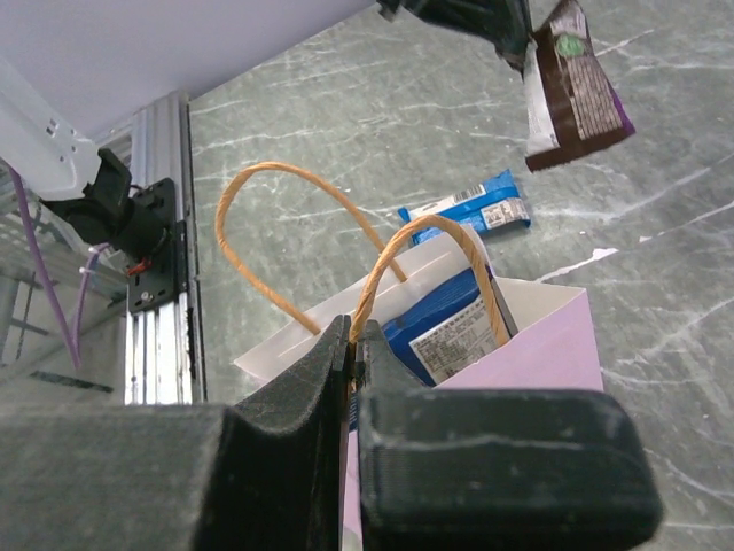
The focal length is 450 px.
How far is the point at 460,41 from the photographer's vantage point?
57.2 centimetres

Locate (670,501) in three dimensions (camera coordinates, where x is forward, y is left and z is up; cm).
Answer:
(31.4, -20.7, -16.1)

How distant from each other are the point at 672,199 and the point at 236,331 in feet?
1.483

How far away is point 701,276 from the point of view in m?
0.367

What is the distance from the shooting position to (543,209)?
0.439 m

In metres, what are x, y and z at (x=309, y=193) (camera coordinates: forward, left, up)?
(0.551, 0.081, 0.096)

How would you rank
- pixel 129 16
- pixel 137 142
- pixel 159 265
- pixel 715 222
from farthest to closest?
pixel 137 142 → pixel 129 16 → pixel 159 265 → pixel 715 222

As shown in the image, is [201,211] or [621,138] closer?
[621,138]

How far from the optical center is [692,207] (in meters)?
0.392

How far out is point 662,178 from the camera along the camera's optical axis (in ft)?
1.350

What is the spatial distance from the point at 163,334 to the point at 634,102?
57.7 cm

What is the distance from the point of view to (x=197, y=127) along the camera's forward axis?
685 mm

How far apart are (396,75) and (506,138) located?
0.188m

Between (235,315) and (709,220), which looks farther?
(235,315)

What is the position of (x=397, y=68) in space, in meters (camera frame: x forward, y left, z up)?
(0.590, -0.029, 0.268)

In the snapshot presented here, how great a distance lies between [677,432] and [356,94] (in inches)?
20.01

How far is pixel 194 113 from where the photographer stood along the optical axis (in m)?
0.707

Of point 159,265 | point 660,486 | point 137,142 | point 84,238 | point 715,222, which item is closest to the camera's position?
point 660,486

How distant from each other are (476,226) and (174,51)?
565 mm

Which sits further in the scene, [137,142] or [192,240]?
[137,142]

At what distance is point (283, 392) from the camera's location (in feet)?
0.288

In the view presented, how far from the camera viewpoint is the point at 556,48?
0.893 ft

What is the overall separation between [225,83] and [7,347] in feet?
3.587
